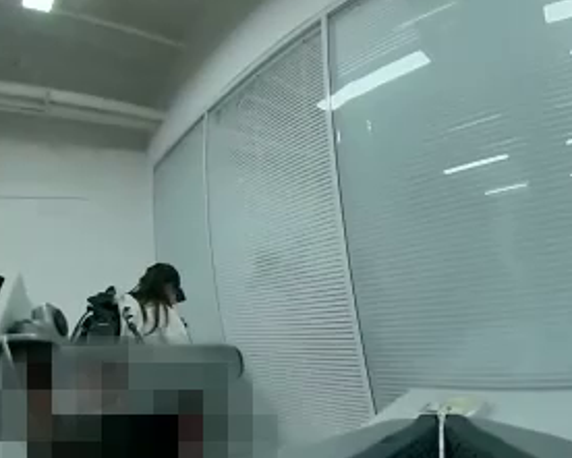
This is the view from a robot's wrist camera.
<question>What's the distance between point (471, 367) and point (442, 48), in inches? Reply in plain English.</question>
<answer>Point (471, 367) and point (442, 48) are 42.6 inches apart.</answer>
<question>What's the distance between point (355, 94) and point (237, 222), in inches? Reply in plain English.</question>
<answer>Point (355, 94) and point (237, 222) are 36.8 inches apart.</answer>
<question>What's the distance between point (369, 260) and point (556, 378), in inches? Reply in plain English.</question>
<answer>Point (369, 260) and point (556, 378) are 29.1 inches apart.</answer>
<question>Is point (471, 367) nearer than 23 inches to the camera or not? True or false?</question>
<answer>False.</answer>
<question>Please identify which of point (556, 378) and point (237, 222) is nearest the camera. Reply in plain English.</question>
<answer>Comparing point (556, 378) and point (237, 222), the smaller distance from the camera belongs to point (556, 378).</answer>
<question>Give me the range from the camera to point (355, 94). (in inches) Reply in plain English.</question>
<answer>Measured from the camera, point (355, 94) is 47.4 inches away.</answer>
<question>Is point (369, 260) nearer than 18 inches to the camera or not? True or false?</question>
<answer>False.</answer>
<question>What's the camera's distance to point (546, 36), in inches? Reply in plain English.</question>
<answer>From the look of it, point (546, 36) is 24.9 inches from the camera.</answer>
